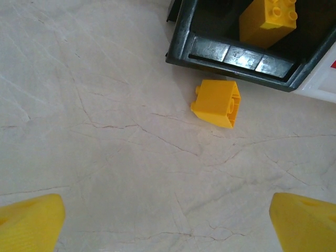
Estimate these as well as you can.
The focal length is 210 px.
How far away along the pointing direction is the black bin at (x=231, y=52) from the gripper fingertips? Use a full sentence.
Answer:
Counting only the direction the gripper points, the black bin at (x=231, y=52) is ahead of the jaw tips by 0.101 metres.
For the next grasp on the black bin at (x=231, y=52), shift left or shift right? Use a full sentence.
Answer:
Compared with the jaws, the black bin at (x=231, y=52) is off to the right.
